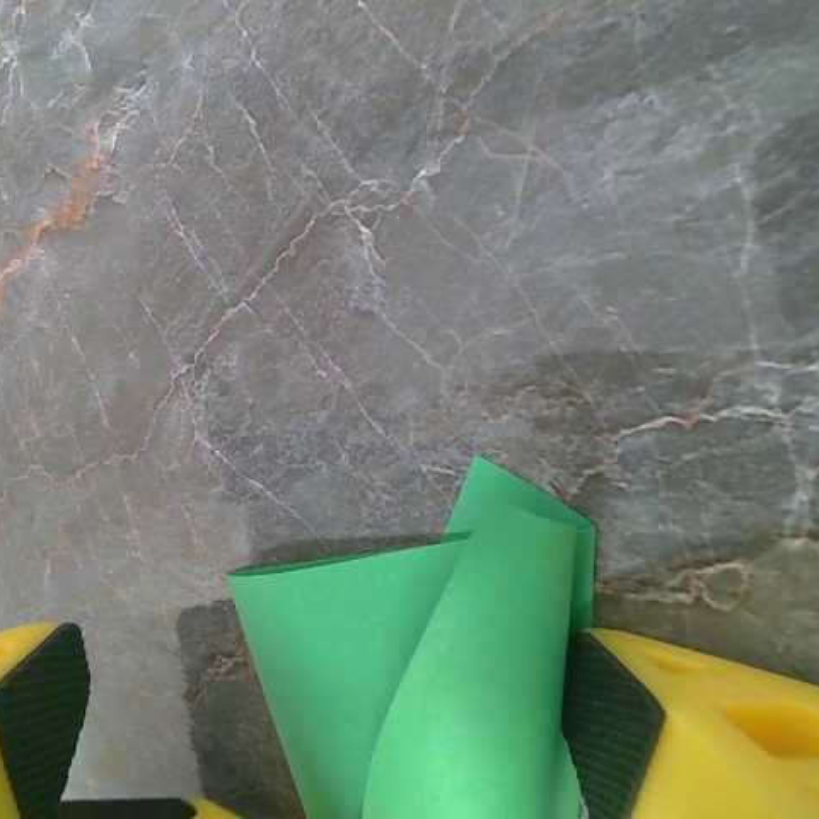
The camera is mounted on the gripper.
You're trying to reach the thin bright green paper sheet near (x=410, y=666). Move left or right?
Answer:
right
